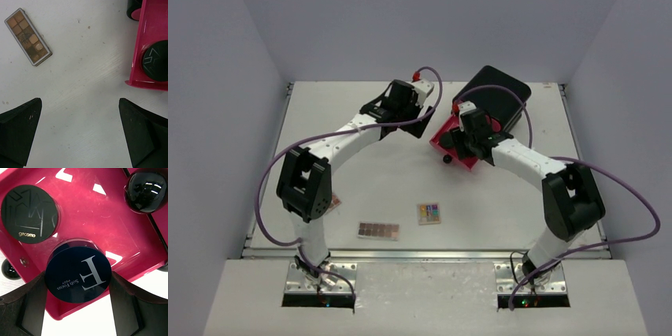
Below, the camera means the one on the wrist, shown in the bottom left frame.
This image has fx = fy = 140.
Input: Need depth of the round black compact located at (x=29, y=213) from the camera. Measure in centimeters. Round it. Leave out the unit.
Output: 15
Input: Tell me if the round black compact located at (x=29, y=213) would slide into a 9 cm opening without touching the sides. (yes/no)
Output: yes
